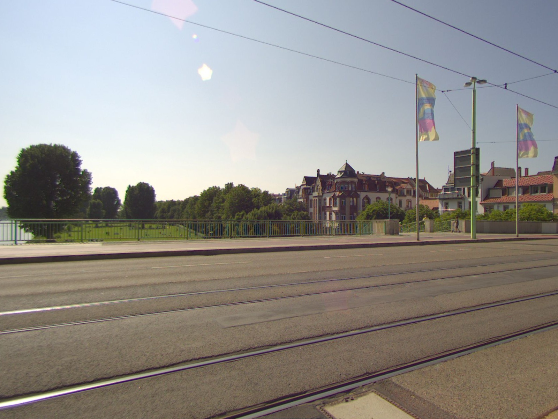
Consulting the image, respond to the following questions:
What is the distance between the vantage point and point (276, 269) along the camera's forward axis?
8.44 m

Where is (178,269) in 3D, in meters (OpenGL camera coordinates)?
(-2.64, -1.52, -9.25)

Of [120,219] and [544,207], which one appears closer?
[120,219]

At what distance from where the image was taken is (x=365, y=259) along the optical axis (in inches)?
444

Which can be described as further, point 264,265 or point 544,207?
point 544,207

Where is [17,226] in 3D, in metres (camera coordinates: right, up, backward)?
(-11.54, -0.73, -15.95)

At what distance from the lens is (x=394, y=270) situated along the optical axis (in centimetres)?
854

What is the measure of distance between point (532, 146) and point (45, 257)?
1214 inches

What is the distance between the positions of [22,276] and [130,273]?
7.66 feet

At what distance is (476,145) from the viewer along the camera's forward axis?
23.1m

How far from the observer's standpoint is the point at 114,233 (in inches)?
692

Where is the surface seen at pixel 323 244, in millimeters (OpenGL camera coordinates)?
(2205, -1688, -16886)

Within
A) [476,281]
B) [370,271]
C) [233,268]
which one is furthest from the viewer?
[233,268]

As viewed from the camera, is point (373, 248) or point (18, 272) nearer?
point (18, 272)

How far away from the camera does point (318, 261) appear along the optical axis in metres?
10.8

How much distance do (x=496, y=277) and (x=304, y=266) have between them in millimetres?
4804

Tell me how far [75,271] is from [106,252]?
389cm

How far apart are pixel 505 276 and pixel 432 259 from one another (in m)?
2.86

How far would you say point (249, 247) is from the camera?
15.2 meters

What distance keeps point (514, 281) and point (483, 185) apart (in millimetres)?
63771

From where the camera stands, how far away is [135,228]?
17998mm

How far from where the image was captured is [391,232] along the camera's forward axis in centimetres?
2466

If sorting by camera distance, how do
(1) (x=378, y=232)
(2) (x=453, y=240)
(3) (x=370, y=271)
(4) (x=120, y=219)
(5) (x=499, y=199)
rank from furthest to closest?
(5) (x=499, y=199) → (1) (x=378, y=232) → (2) (x=453, y=240) → (4) (x=120, y=219) → (3) (x=370, y=271)
